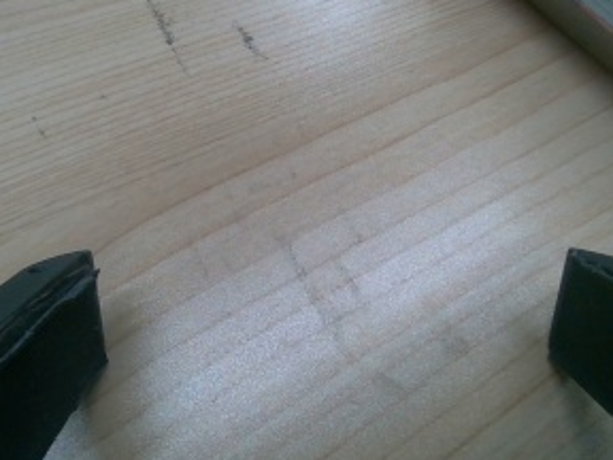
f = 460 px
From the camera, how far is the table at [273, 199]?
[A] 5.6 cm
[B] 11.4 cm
[B]
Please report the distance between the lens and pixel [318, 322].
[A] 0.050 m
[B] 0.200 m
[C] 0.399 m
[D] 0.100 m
[D]
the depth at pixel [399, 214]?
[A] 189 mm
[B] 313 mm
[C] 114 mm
[C]
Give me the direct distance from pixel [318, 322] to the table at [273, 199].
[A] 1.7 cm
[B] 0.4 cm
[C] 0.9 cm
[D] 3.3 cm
[D]
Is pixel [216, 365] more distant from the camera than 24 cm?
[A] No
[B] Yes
[A]
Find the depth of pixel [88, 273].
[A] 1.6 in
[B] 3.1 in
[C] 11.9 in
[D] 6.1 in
[B]
